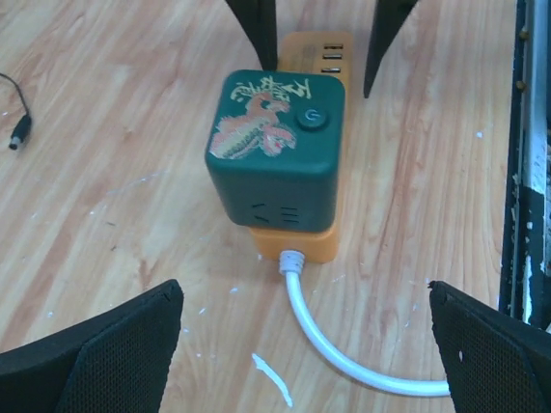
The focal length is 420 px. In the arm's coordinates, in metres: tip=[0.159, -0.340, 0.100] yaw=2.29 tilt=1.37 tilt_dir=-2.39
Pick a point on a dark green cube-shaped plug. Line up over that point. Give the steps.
Dark green cube-shaped plug: at (274, 142)
Spot straight below the gripper: (321, 342)
Gap right in the image ≈ -0.013 m
Gap up in the image ≈ 0.059 m
Image right, in the arm's axes = (cos(yaw), sin(yaw)) = (cos(2.29), sin(2.29)) = (-0.659, 0.752)
Image up, in the arm's axes = (-sin(yaw), cos(yaw)) = (-0.752, -0.659)
Move = gap right × image right + gap up × image up = -0.013 × (-0.659, 0.752) + 0.059 × (-0.752, -0.659) = (-0.036, -0.049) m
Target = tip + move = (0.159, -0.340) + (-0.036, -0.049) = (0.123, -0.389) m
Distance to move = √((-0.036)² + (-0.049)²) = 0.061 m
Lined up before moving (within 0.02 m)? 0.061 ≥ 0.02, so no
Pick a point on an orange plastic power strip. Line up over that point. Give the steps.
Orange plastic power strip: at (317, 52)
Spot straight below the gripper: (321, 342)
Gap right in the image ≈ -0.003 m
Gap up in the image ≈ 0.202 m
Image right, in the arm's axes = (cos(yaw), sin(yaw)) = (cos(2.29), sin(2.29)) = (-0.659, 0.752)
Image up, in the arm's axes = (-sin(yaw), cos(yaw)) = (-0.752, -0.659)
Move = gap right × image right + gap up × image up = -0.003 × (-0.659, 0.752) + 0.202 × (-0.752, -0.659) = (-0.150, -0.135) m
Target = tip + move = (0.159, -0.340) + (-0.150, -0.135) = (0.009, -0.475) m
Distance to move = √((-0.150)² + (-0.135)²) = 0.202 m
Lined up before moving (within 0.02 m)? 0.202 ≥ 0.02, so no
